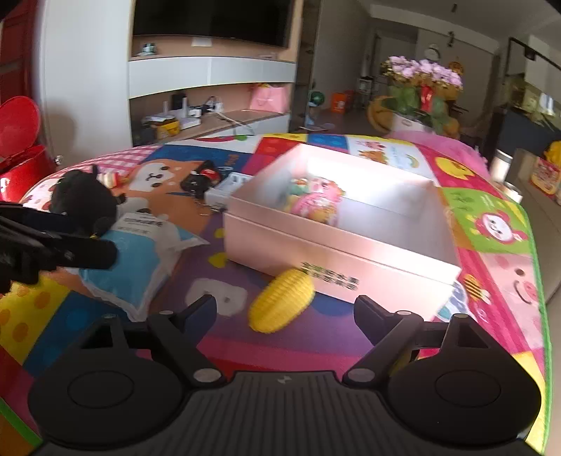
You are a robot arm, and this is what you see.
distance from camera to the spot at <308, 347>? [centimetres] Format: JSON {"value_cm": 18.2}
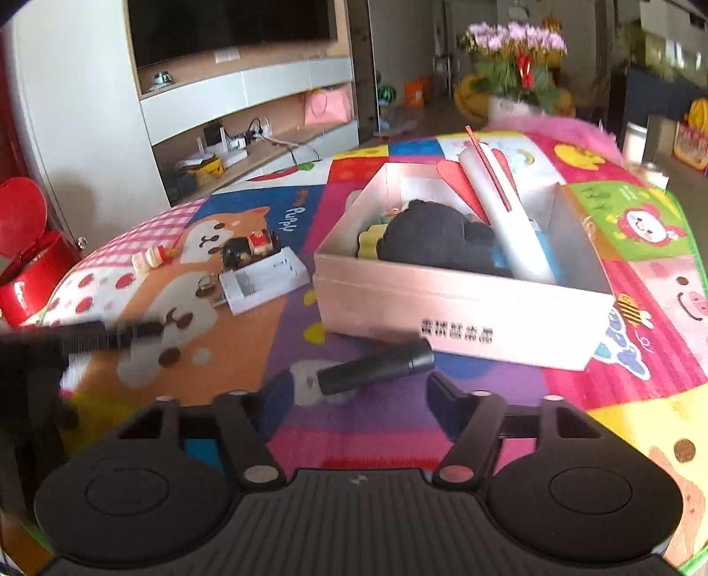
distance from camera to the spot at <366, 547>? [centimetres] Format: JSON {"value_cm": 3.9}
